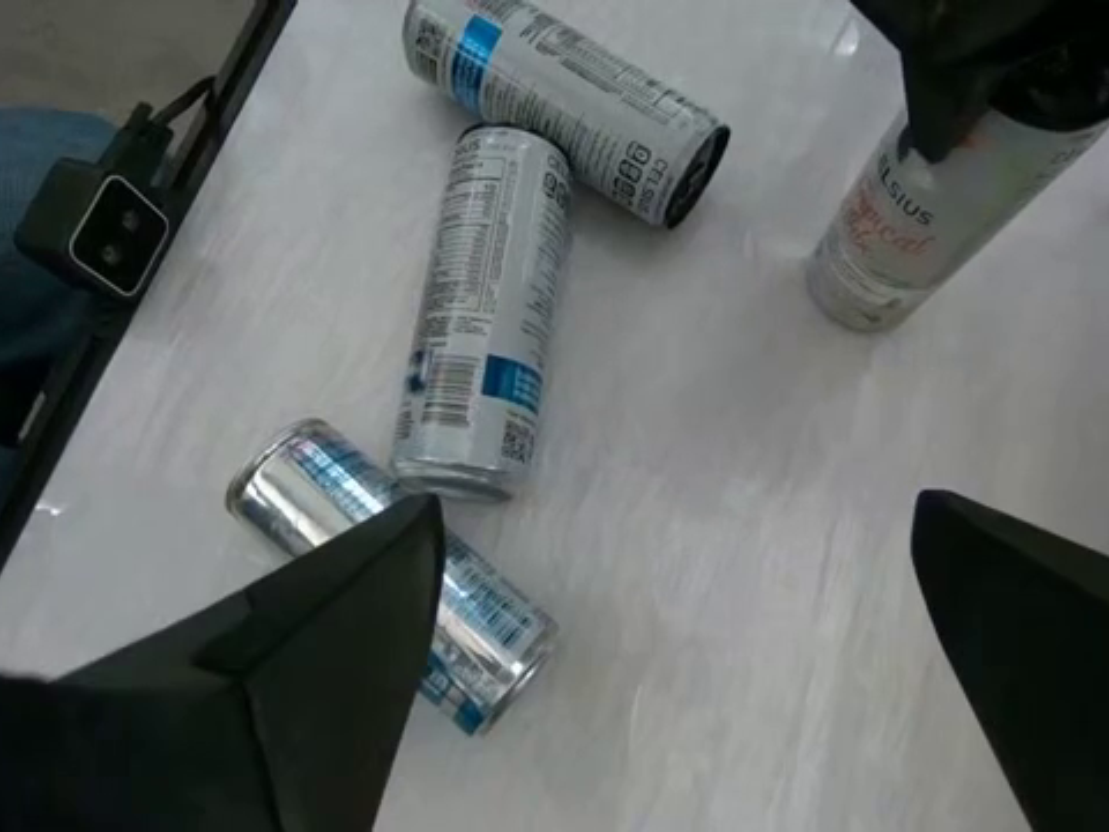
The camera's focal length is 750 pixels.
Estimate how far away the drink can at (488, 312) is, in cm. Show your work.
Real size ≈ 5.5 cm
Edges: (422, 302), (550, 323)
Size in the image = √((550 - 422)² + (323 - 302)²) = 130 px
Distance from the camera = focal length · real size / size in the image = 750 · 5.5 / 130 = 31.7 cm
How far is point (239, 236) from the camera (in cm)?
37.1
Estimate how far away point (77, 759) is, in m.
0.042
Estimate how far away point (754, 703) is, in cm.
31.9
